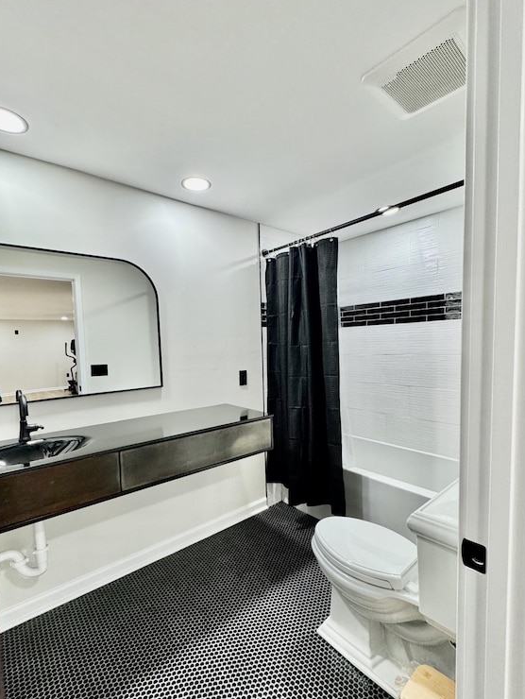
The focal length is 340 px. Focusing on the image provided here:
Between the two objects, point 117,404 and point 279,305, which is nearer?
point 117,404

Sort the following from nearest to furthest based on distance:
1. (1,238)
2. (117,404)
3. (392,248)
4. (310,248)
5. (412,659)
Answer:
(412,659), (1,238), (117,404), (310,248), (392,248)

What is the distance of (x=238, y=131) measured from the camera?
1462mm

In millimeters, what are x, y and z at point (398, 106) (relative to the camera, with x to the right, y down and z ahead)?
(513, -916, 1340)

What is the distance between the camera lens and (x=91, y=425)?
1753 mm

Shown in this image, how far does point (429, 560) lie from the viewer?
3.04 feet

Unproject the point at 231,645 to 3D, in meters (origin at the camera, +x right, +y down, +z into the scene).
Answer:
(-0.14, 1.29, 1.40)

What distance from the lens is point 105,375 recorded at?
1.83 metres

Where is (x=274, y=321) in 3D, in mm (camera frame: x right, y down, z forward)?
(84, -202, 2559)

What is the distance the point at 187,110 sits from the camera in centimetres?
132

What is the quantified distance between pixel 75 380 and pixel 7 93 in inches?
46.8

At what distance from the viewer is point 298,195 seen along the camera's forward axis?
2.09 metres

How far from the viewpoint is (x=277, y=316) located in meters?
2.51

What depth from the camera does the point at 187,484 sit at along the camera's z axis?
7.02 ft

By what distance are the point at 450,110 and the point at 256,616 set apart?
7.65 ft

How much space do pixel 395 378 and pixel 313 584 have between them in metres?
1.56

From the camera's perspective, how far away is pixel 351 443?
9.49 ft

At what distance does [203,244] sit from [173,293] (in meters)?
0.41

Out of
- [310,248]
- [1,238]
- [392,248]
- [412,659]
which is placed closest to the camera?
[412,659]

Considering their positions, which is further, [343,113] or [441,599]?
[343,113]

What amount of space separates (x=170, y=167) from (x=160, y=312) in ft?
2.55

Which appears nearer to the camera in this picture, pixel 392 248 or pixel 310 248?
pixel 310 248

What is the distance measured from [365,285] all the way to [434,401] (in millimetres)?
1056
